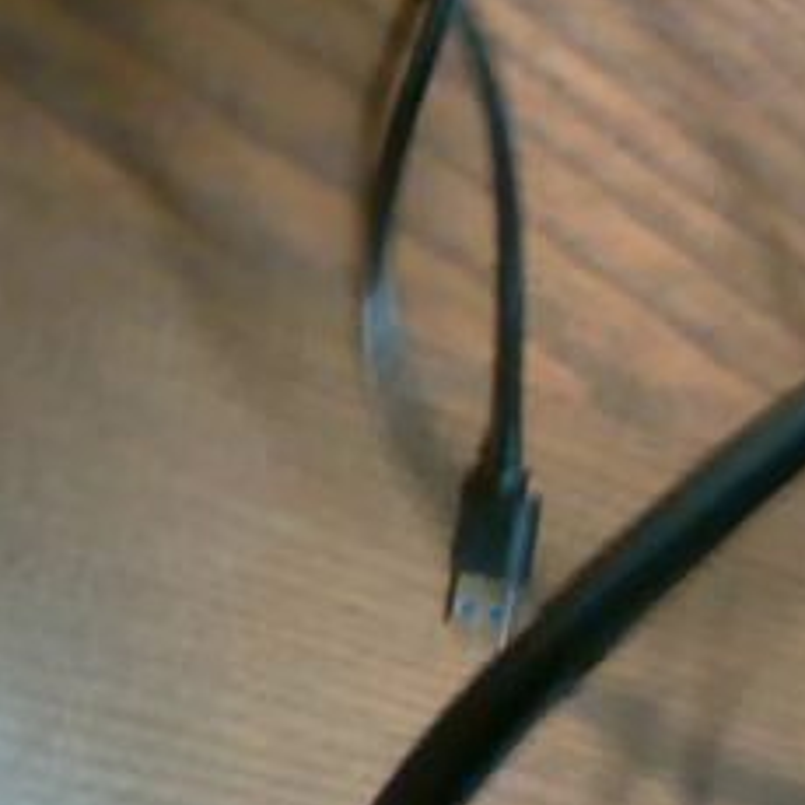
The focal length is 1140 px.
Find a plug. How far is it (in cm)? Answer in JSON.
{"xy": [495, 526], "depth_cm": 22.4}
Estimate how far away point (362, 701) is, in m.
0.220
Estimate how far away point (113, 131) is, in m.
0.187
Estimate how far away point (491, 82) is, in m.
0.210
